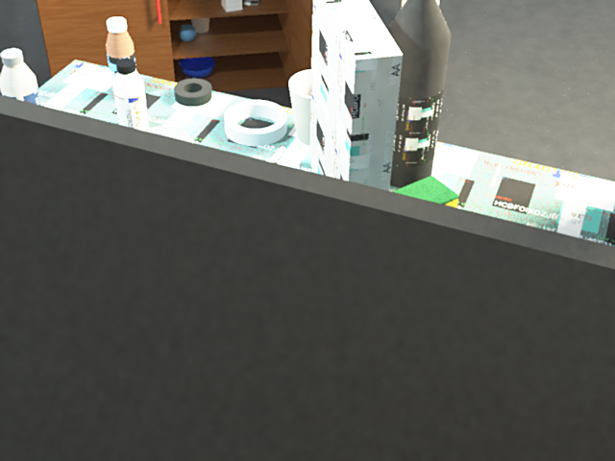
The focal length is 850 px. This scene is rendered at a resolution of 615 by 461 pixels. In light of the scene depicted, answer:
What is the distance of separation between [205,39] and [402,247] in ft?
7.854

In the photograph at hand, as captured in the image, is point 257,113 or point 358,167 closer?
point 358,167

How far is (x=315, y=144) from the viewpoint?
4.148 feet

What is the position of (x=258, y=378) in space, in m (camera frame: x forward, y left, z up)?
(0.657, 0.038, -0.115)

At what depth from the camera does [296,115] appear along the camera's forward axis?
1333 mm

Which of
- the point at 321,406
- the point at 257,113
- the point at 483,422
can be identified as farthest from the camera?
the point at 257,113

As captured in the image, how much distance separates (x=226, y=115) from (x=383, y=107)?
419 mm

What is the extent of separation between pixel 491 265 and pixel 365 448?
8.83 inches

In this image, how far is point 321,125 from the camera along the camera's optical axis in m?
1.207

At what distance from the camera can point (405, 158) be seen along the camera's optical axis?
1243 mm

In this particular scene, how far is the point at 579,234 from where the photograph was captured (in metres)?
1.200

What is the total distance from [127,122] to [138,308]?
29.41 inches

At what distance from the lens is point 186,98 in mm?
1433

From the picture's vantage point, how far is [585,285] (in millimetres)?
488

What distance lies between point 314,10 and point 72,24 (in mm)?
1610

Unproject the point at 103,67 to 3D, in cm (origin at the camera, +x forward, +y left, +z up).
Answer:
(154.3, 37.0, 29.5)

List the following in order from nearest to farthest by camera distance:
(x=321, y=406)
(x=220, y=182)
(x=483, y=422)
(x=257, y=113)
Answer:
(x=220, y=182) < (x=483, y=422) < (x=321, y=406) < (x=257, y=113)

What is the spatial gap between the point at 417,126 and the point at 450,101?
5.388 feet

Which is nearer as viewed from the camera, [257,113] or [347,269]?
[347,269]

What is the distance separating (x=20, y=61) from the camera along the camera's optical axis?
1277 mm

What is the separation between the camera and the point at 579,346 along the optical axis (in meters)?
0.516

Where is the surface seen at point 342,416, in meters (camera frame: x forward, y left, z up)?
(0.646, -0.027, -0.141)
